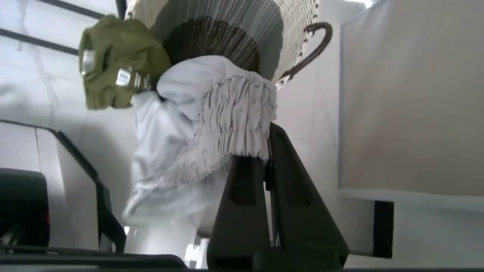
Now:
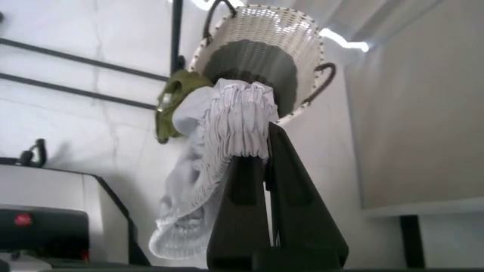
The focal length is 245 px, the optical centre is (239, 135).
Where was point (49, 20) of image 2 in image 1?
out of view
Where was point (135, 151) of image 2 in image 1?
[79, 113]
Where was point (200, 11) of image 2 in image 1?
out of view
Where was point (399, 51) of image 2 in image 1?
[409, 11]
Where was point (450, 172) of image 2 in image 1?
[440, 163]
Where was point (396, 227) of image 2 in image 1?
[370, 209]
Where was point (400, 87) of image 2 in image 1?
[402, 57]
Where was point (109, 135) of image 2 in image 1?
[44, 92]
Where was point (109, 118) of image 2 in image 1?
[43, 69]
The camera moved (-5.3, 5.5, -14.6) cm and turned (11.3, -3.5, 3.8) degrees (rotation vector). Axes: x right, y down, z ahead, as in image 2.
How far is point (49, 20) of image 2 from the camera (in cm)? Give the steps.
Match in image 1: out of view, so can't triangulate
Depth ≈ 100.6 cm
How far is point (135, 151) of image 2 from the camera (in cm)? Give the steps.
Match in image 1: (79, 113)
Lens distortion: small
Corrected for the turn = (79, 113) rotated by (-11.3, 3.5, -3.8) degrees = (99, 171)
Parallax in x = 99 - 135 = -36 px
Pixels from centre = 99 - 239 = -140 px
Depth = (focal length * move right - pixels from centre * move ahead) / parallax = (245 * (-5.3) - (-140) * (-14.6)) / (-36) = (-1298.5 - 2044) / (-36) = -3342.5 / (-36) = 92.8 cm
